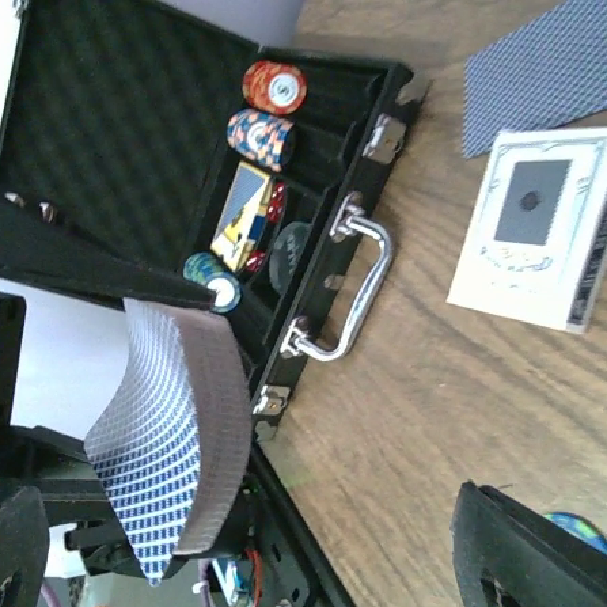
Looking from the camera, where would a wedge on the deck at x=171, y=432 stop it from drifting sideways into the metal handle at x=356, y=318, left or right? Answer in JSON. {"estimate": "right"}
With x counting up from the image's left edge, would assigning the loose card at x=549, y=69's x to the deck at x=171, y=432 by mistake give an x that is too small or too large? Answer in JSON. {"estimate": "too large"}
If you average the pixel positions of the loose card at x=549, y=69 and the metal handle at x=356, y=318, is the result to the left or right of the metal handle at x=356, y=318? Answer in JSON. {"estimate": "right"}
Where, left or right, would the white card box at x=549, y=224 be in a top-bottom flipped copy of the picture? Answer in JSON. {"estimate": "right"}
